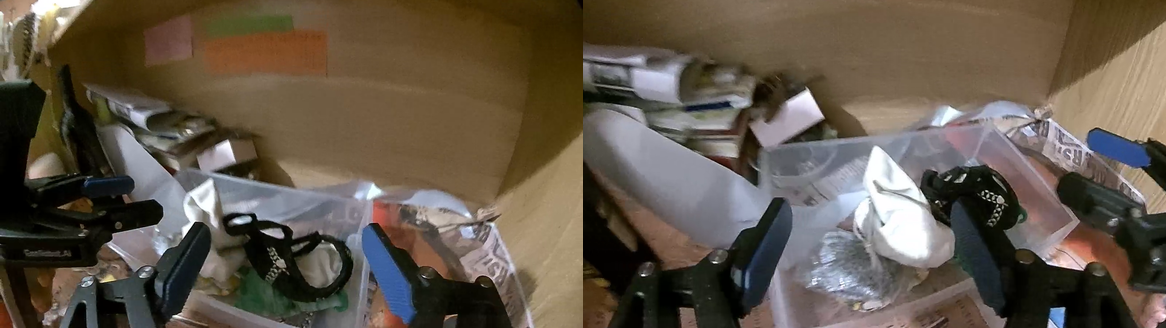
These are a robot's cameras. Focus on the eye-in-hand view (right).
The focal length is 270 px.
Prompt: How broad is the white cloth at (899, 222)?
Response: about 5.4 cm

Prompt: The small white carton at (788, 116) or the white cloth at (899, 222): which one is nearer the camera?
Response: the white cloth

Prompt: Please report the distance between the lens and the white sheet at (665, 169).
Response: about 17.1 cm

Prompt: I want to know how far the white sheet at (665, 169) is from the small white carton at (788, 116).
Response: about 13.2 cm

